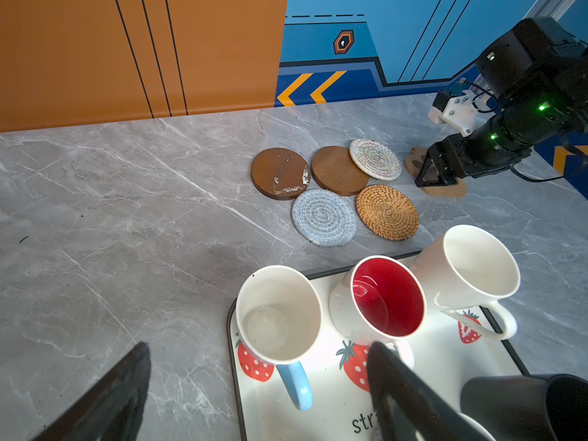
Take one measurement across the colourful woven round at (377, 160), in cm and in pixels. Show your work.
Actual size: about 10.8 cm
Edges: (349, 146), (400, 172)
Apparent size = sqrt((400 - 349)^2 + (172 - 146)^2) = 57 px
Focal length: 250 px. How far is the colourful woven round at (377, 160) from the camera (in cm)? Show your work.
Distance = focal length * actual size / apparent size = 250 * 10.8 / 57 = 47.4 cm
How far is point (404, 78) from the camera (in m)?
0.62
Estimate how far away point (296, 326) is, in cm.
28.6
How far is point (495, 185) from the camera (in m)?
0.49
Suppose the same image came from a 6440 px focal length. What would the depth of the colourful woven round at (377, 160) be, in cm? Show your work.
Distance = focal length * actual size / apparent size = 6440 * 10.8 / 57 = 1220.2 cm
